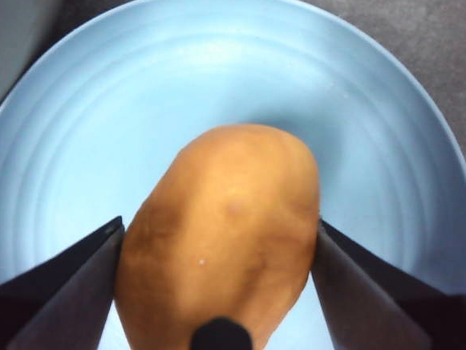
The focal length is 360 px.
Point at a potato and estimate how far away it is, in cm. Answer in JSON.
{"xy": [219, 243], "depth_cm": 9.0}
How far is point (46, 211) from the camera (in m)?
0.17
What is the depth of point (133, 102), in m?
0.17
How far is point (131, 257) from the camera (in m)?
0.10
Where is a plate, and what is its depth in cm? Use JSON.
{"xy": [172, 65], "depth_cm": 16.6}
